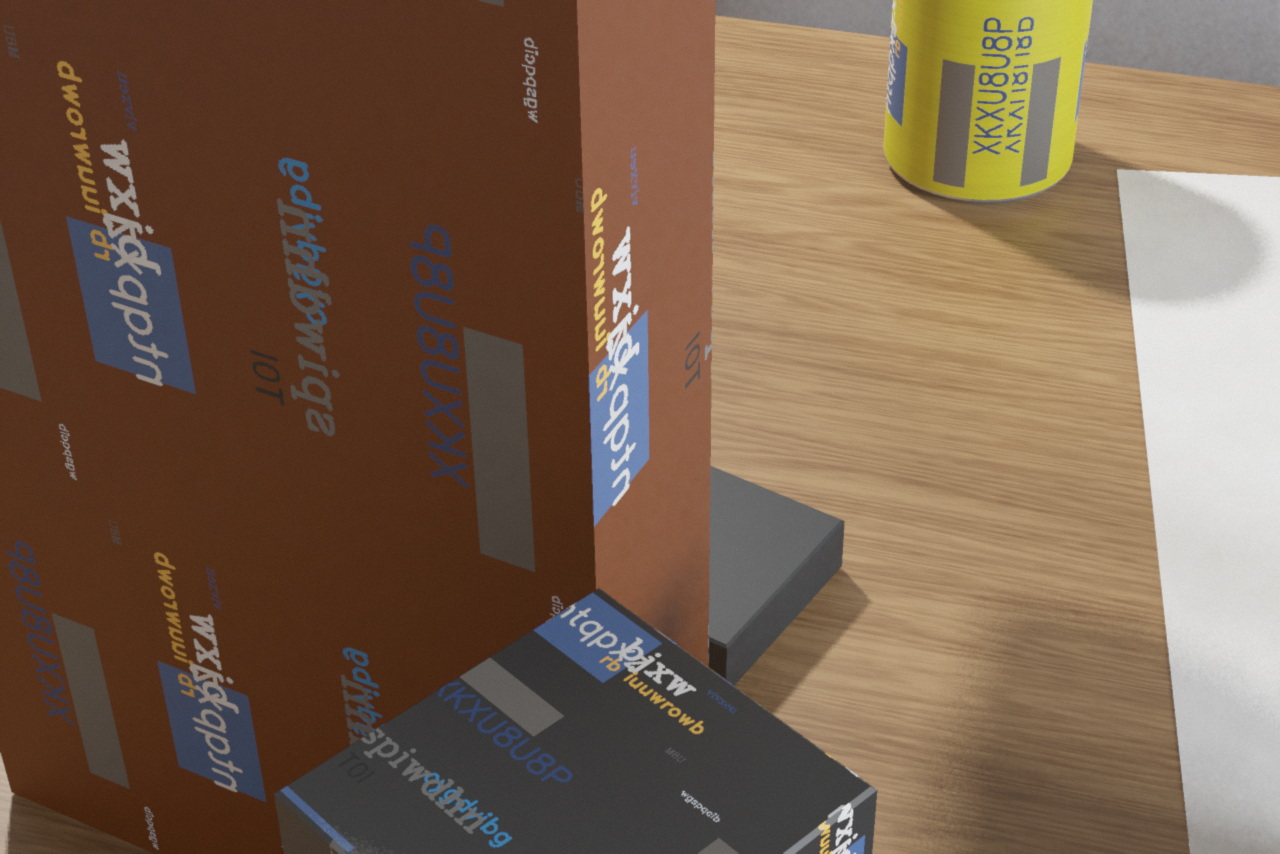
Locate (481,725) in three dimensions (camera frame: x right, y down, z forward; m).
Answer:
(-0.026, 0.050, 0.365)

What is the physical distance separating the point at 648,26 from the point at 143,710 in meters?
0.251

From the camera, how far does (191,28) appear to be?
41.3 cm

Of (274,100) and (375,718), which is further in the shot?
(375,718)

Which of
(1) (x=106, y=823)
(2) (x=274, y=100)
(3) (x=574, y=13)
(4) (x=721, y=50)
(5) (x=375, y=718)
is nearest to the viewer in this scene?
(3) (x=574, y=13)

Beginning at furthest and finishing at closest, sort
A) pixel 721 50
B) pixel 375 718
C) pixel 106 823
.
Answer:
pixel 721 50
pixel 106 823
pixel 375 718

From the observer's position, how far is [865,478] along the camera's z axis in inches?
28.30

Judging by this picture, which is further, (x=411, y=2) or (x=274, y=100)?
(x=274, y=100)

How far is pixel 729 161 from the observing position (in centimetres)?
87.5

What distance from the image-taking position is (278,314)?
1.466 ft

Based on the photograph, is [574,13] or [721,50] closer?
[574,13]

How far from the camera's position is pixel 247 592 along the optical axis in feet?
1.663

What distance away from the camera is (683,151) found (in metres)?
0.426

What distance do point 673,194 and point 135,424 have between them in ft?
0.466

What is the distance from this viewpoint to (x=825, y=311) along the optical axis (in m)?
0.793

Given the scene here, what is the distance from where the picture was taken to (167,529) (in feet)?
1.666

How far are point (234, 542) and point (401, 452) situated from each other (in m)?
0.065

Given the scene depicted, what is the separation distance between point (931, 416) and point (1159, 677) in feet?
0.447

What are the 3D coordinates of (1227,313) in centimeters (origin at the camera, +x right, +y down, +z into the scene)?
(21.1, -4.1, 78.8)

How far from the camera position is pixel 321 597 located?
0.495 meters

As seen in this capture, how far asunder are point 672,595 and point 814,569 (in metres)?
0.180

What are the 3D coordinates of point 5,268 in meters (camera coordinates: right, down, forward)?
(-0.139, -0.035, 0.481)

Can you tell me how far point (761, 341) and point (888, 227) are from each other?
0.089m
